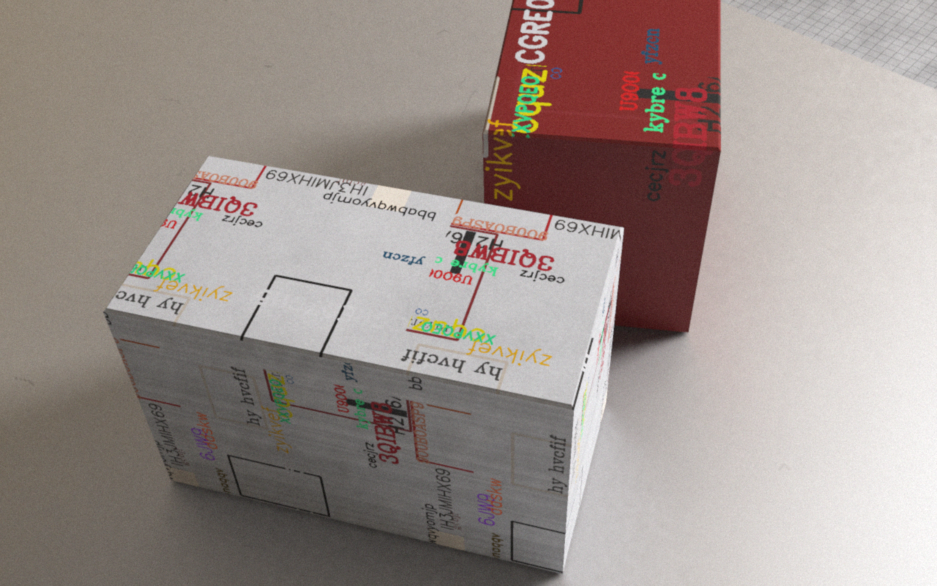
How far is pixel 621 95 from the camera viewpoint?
0.322 m

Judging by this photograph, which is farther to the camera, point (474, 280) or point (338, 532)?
point (338, 532)

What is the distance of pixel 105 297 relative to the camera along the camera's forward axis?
380 millimetres

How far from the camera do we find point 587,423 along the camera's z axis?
11.43 inches

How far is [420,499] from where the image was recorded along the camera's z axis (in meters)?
0.296

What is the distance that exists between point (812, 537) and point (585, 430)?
3.01 inches

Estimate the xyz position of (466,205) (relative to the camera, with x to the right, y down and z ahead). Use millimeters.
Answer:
(0, -23, 294)

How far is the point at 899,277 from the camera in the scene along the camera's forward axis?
375 mm

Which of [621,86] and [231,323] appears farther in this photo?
[621,86]

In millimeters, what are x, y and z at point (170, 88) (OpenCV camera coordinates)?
(-122, -84, 459)

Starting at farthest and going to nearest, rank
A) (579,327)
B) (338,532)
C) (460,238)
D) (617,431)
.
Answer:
(617,431)
(338,532)
(460,238)
(579,327)

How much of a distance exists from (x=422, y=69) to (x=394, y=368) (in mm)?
233

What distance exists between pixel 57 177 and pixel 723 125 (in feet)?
0.839

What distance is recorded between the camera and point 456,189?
1.351ft

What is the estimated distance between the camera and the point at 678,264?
339mm

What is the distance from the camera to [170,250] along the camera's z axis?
0.939 feet

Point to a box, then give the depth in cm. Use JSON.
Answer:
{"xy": [614, 135], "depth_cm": 31.0}

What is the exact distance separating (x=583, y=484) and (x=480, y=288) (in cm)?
7.4
